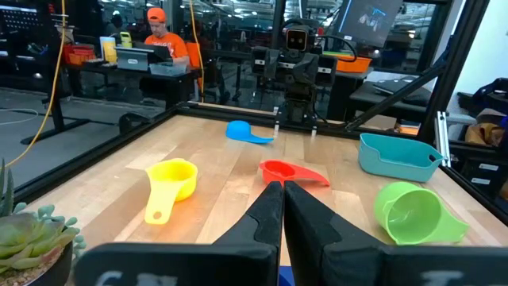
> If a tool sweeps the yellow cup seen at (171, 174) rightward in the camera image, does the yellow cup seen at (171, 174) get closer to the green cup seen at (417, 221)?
yes
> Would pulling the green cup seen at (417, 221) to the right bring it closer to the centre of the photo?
no
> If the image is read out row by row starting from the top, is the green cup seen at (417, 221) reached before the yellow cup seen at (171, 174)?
no
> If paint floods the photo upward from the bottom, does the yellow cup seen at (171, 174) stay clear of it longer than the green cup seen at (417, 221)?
yes
